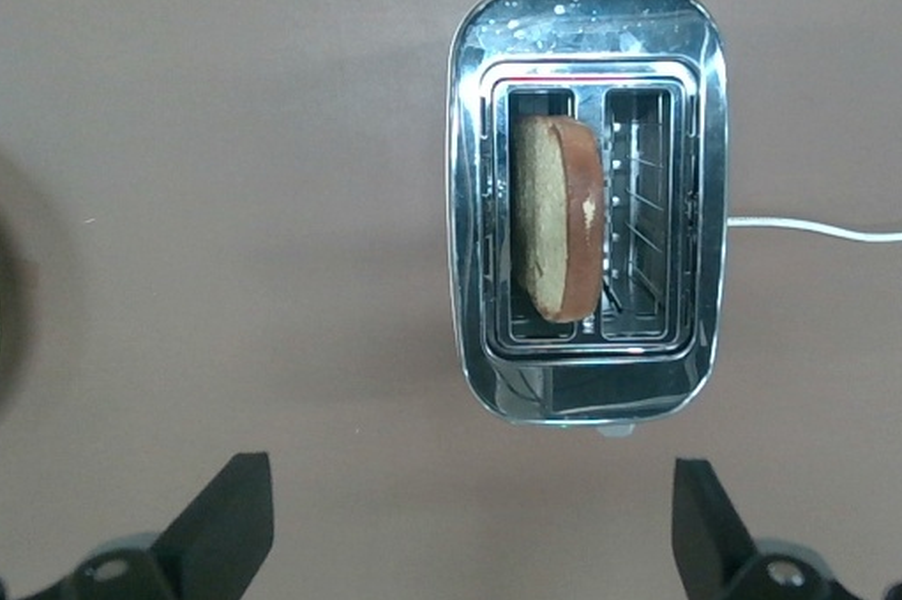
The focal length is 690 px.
The toaster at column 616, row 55 is the target. How far do I shift sideways and vertically to align (centimeters)? Digits only. Use signs: + is left and down. Answer: [-6, -13]
The bread slice is the target. How far do I shift sideways and vertically to align (centimeters)? Digits only. Use signs: + is left and down. Answer: [-3, -7]
Work out how far the toaster is from the camera's viewpoint. I need it in centimeters. Digits only. Answer: 36
What is the forward (approach-axis) distance from the jaw tips to the bread slice (centimeters)? Digits only. Answer: 17
